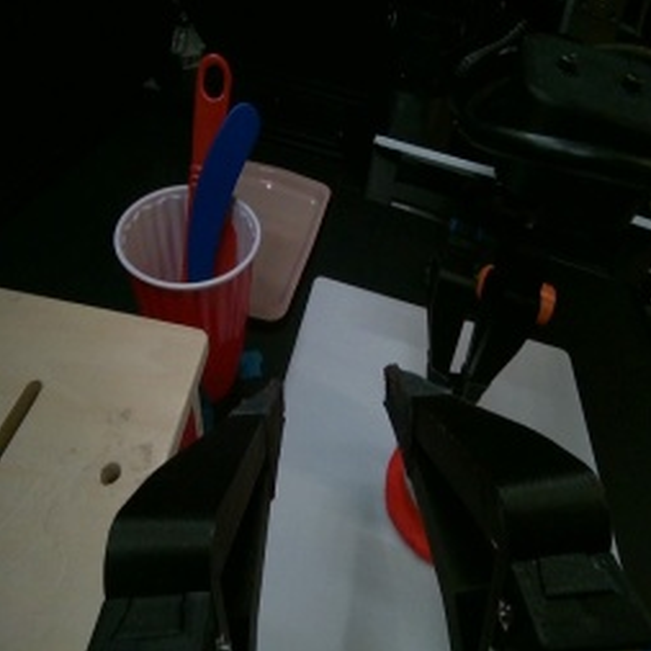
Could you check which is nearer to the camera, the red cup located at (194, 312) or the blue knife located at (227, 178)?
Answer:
In the comparison between the red cup located at (194, 312) and the blue knife located at (227, 178), the closer to the camera is the red cup.
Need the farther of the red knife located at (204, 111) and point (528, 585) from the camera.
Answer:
Of the two, the red knife located at (204, 111) and point (528, 585), the farther is the red knife located at (204, 111).
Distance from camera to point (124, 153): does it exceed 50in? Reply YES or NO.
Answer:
NO
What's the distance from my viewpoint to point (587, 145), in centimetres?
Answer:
Point (587, 145) lies at roughly 14.5cm from the camera.
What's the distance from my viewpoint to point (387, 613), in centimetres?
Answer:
Point (387, 613) lies at roughly 24.6cm from the camera.
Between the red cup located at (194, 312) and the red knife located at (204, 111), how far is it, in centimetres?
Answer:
The red knife located at (204, 111) and the red cup located at (194, 312) sit about 11.6cm from each other.
